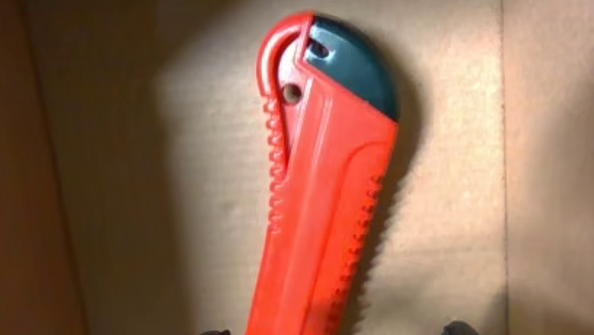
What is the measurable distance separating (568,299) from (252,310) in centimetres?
8.1

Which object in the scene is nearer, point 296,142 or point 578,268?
point 578,268

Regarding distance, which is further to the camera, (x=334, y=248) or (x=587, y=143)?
(x=334, y=248)

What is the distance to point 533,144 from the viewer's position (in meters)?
0.109

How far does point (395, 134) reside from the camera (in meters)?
0.118

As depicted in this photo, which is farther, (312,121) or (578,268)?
(312,121)

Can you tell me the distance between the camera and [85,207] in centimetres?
14.5

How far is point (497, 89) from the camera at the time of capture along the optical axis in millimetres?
125

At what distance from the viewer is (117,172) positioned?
0.142 m

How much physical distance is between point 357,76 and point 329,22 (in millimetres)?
15

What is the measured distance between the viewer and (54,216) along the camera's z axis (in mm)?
143

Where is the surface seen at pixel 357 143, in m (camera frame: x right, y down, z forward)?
(0.015, -0.006, 0.118)

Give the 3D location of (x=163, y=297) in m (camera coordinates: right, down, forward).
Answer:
(-0.040, 0.040, 0.146)

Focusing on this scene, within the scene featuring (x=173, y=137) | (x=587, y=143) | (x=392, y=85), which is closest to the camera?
(x=587, y=143)

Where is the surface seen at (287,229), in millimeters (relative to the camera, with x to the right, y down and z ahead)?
(-2, 16, 123)

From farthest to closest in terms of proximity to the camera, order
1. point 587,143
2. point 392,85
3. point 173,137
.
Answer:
point 173,137 → point 392,85 → point 587,143

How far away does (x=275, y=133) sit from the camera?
0.121 metres

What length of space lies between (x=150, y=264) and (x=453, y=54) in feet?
0.349

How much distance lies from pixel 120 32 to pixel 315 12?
5.4 centimetres

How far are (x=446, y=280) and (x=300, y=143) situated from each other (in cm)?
6.0

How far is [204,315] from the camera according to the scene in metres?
0.146

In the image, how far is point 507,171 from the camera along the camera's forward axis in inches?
4.92
